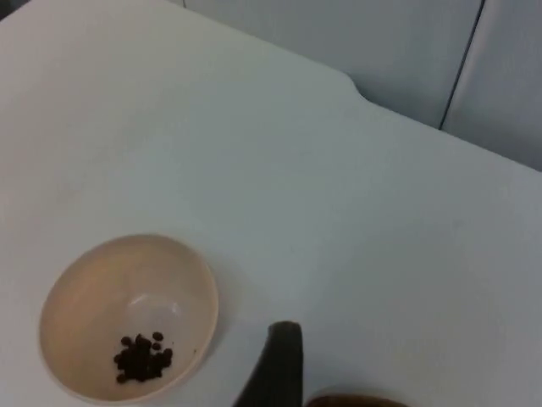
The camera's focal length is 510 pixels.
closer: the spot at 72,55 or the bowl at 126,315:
The bowl at 126,315.
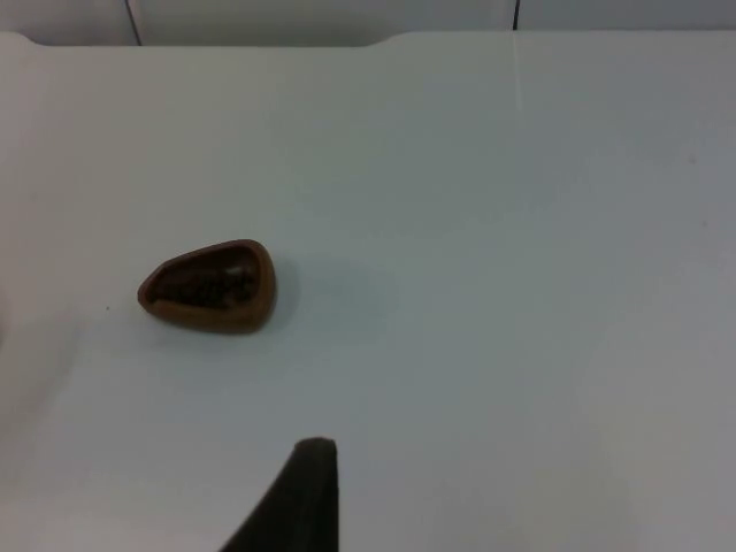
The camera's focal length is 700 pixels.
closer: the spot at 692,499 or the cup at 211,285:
The spot at 692,499.
